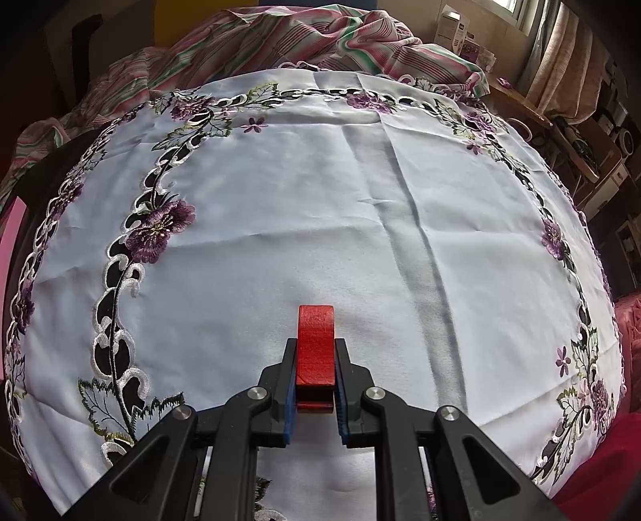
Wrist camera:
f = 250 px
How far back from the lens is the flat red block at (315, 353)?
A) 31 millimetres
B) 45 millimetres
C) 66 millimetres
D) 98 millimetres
D
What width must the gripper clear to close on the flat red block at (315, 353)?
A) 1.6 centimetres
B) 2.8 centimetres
A
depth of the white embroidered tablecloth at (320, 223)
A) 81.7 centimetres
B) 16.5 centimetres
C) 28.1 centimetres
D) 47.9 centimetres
B
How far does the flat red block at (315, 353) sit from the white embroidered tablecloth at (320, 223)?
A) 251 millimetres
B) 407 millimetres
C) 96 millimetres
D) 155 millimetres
C
